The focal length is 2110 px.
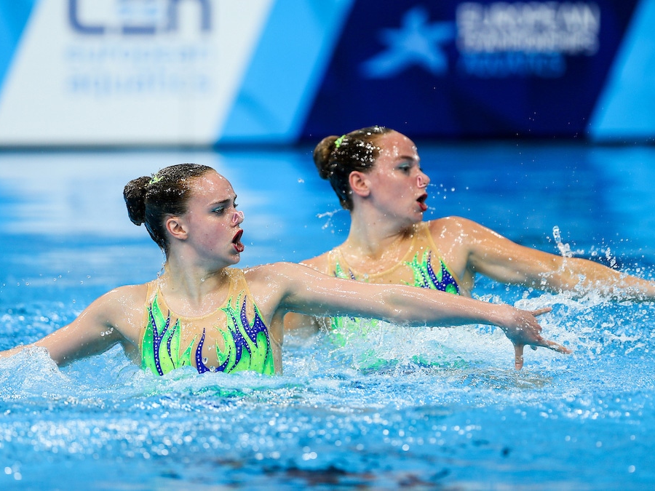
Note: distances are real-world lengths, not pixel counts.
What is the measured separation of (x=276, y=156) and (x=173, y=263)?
1867cm

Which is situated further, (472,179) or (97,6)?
(97,6)

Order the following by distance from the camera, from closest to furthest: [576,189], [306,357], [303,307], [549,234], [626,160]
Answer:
1. [303,307]
2. [306,357]
3. [549,234]
4. [576,189]
5. [626,160]

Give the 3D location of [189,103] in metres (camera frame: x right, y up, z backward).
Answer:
(-1.74, 1.79, -26.56)

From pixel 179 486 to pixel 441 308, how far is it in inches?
61.1

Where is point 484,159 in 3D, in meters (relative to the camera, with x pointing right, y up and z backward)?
(1.79, 0.98, -24.16)

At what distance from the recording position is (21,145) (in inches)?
1060

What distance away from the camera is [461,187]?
19174mm

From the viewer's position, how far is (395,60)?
2683 centimetres

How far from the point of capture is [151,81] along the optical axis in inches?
1026

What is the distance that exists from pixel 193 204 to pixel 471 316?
1013 mm

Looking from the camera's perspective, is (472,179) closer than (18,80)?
Yes

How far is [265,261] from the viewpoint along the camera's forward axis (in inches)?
526

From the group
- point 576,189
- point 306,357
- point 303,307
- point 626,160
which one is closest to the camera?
point 303,307

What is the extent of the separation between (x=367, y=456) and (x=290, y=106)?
21.2m

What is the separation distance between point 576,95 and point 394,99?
231cm

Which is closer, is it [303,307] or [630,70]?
[303,307]

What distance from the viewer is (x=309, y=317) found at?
29.6 ft

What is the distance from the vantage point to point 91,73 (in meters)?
25.9

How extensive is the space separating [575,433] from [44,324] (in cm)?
486

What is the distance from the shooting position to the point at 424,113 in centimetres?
2736

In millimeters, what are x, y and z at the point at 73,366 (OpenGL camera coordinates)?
(-998, -477, -8280)

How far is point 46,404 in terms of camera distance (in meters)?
7.14
